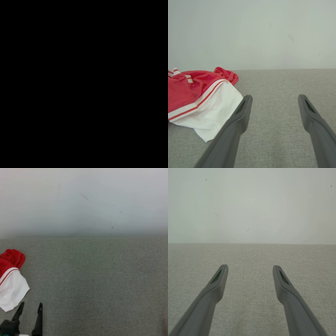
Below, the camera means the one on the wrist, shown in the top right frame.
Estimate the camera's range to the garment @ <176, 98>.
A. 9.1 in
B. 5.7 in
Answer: A.
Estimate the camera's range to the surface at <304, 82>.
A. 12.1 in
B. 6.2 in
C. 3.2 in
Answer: A.
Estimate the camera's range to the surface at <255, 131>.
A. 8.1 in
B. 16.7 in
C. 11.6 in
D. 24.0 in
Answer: A.
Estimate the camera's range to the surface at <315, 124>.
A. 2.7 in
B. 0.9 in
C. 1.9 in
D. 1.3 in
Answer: A.
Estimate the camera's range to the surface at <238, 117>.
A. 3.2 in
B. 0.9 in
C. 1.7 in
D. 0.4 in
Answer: A.
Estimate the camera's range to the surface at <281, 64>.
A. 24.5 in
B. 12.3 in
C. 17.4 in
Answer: A.
